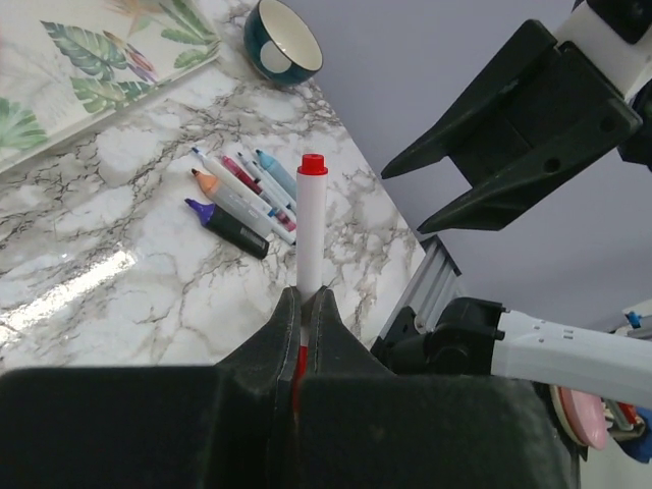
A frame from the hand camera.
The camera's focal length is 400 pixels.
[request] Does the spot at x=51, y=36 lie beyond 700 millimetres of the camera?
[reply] No.
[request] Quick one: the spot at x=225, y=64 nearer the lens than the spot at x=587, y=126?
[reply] No.
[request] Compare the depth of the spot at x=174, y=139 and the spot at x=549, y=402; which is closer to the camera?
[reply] The spot at x=174, y=139.
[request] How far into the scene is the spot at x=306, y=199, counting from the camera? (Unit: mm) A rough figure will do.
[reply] 123 millimetres.
